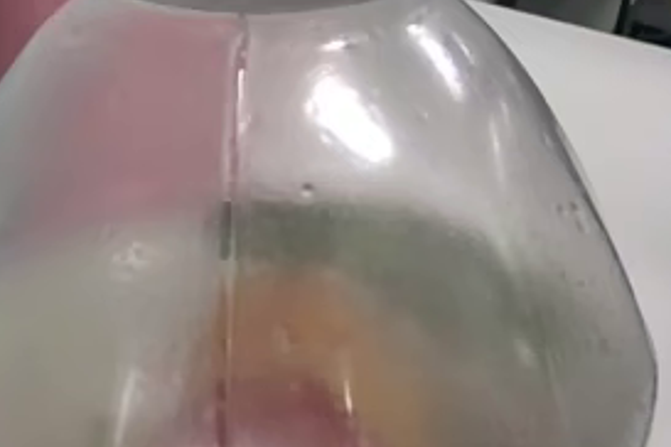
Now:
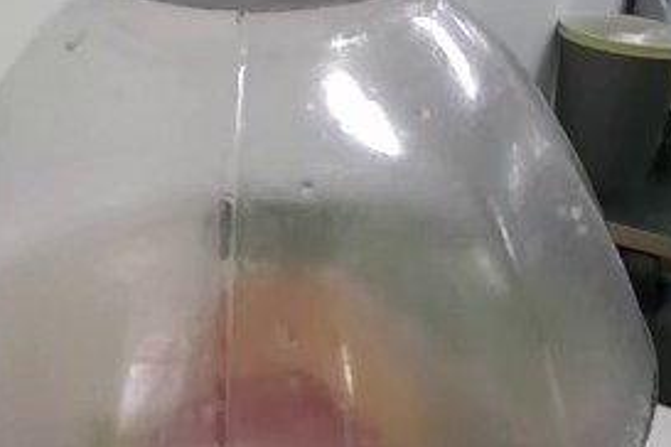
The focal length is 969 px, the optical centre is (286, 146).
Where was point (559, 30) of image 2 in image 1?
out of view
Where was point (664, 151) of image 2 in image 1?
out of view
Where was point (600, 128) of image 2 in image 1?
out of view
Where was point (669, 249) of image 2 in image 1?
out of view
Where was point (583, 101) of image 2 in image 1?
out of view
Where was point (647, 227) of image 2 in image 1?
out of view
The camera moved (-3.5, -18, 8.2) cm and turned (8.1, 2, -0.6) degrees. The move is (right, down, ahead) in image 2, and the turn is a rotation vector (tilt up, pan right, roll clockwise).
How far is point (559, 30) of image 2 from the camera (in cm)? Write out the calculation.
In image 1: out of view, so can't triangulate
Estimated depth ~ 150.1 cm
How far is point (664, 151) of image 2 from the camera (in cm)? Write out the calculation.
In image 1: out of view, so can't triangulate
Estimated depth ~ 164.4 cm
